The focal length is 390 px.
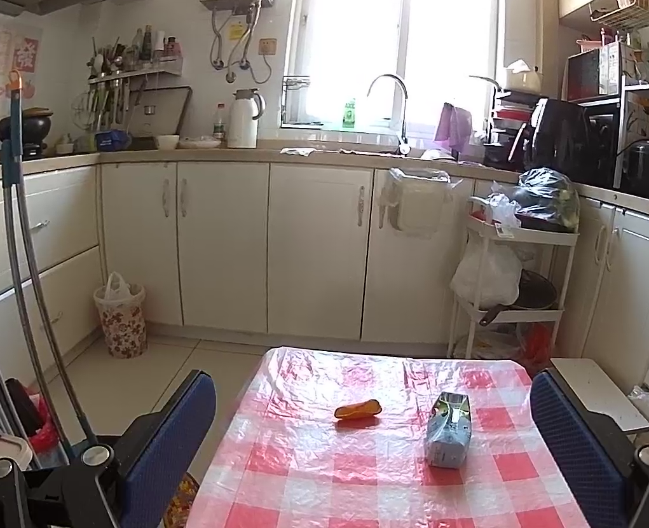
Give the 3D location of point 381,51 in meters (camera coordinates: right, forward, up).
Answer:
(0.267, 1.776, 1.084)

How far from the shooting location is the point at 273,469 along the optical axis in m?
0.441

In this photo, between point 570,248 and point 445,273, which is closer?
point 570,248

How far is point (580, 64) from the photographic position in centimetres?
138.4

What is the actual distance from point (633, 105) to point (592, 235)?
59.1cm

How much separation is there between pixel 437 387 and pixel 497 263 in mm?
645

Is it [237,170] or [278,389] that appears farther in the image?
[237,170]

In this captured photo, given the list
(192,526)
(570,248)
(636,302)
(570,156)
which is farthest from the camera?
(570,156)

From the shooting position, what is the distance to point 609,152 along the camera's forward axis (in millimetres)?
1159

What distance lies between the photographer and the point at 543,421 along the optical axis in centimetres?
9.1

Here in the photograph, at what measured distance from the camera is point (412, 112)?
1816mm

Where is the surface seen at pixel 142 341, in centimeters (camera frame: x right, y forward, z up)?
(-74.9, 145.5, -31.3)

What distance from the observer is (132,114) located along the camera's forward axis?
1694mm

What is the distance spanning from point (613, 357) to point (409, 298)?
2.523ft

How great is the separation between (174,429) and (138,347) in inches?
61.40

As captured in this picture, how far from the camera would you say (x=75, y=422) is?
1000 millimetres

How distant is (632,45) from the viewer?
1.067 m

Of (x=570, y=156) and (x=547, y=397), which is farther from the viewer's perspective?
(x=570, y=156)

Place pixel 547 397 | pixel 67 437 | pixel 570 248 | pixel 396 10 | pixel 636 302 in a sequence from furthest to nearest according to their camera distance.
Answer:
pixel 396 10 > pixel 570 248 > pixel 67 437 > pixel 636 302 > pixel 547 397

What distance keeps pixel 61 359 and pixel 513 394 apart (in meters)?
0.890

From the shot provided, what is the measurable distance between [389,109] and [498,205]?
0.989 meters

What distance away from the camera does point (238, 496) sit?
1.276 ft

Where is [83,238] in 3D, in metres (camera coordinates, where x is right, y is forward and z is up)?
(-0.971, 1.351, 0.097)
